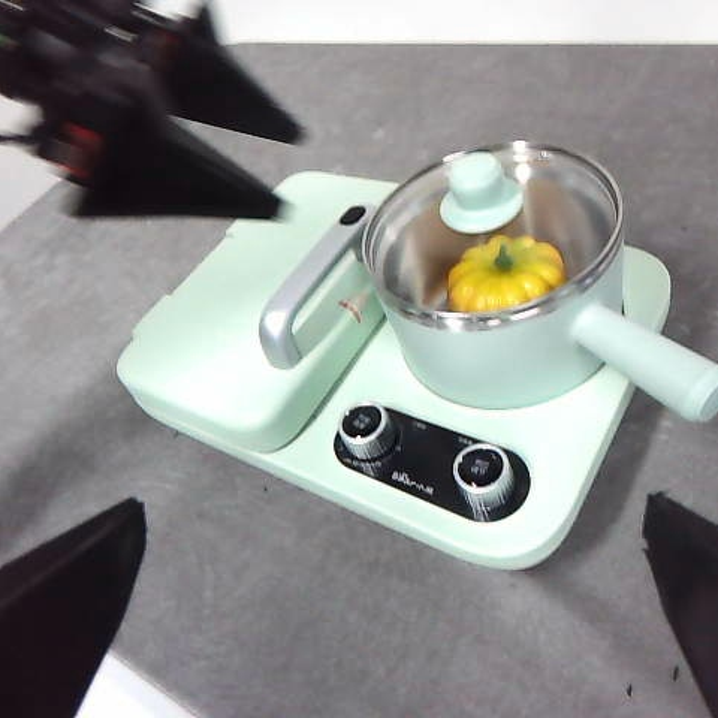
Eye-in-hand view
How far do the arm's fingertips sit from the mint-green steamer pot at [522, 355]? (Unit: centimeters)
27.6 centimeters
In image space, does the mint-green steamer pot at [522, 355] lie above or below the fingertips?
Above
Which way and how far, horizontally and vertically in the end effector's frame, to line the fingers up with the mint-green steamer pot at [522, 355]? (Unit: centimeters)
Right 7.4 centimeters, then down 6.7 centimeters
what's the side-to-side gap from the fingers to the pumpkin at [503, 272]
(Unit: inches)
Right 2.8 inches
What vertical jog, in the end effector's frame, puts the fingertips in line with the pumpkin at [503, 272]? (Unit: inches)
Down 1.3 inches
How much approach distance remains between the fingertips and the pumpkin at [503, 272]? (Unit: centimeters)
31.8 centimeters
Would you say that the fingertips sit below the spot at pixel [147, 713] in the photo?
No
